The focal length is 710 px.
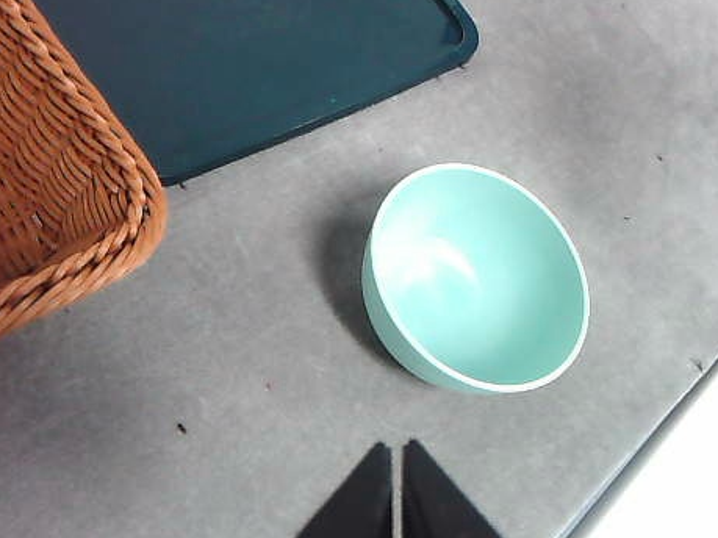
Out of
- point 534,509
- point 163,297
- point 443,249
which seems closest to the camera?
point 163,297

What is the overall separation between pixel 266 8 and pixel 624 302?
0.931ft

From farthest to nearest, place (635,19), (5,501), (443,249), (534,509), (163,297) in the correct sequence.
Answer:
(635,19), (443,249), (534,509), (163,297), (5,501)

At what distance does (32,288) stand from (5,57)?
11.1cm

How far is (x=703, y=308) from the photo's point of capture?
0.465 m

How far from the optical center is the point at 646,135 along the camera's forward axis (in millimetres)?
520

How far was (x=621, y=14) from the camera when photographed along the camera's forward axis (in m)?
0.573

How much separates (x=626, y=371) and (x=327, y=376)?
19.1 cm

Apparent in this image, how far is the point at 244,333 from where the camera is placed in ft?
1.120

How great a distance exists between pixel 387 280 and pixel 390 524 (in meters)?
0.281

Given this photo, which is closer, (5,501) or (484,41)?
(5,501)

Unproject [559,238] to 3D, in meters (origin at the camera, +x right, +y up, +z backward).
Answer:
(0.107, 0.016, -0.374)

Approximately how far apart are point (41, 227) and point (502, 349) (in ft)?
0.749

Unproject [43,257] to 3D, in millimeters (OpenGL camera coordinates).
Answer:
(-135, 5, -314)

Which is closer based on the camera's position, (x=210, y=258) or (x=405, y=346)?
(x=405, y=346)

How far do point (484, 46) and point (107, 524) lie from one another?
37.8 centimetres

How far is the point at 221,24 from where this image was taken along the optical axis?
412 millimetres

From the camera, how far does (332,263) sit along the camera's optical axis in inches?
14.83

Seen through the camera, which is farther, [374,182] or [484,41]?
[484,41]

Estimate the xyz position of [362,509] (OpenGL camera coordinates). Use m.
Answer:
(0.000, -0.033, -0.095)

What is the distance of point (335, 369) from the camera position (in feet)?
1.152

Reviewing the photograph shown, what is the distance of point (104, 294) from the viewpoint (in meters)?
0.326

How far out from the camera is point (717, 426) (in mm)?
426
